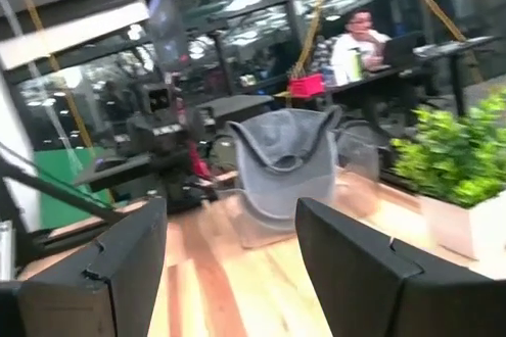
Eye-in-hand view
Does reaching the small green plant at <457, 163> mean moving the hand left or right?
(A) right
(B) left
A
At what distance from the camera does the small green plant at <457, 163> appear?
(A) 93 millimetres
(B) 326 millimetres
(C) 174 millimetres
(D) 612 millimetres
B
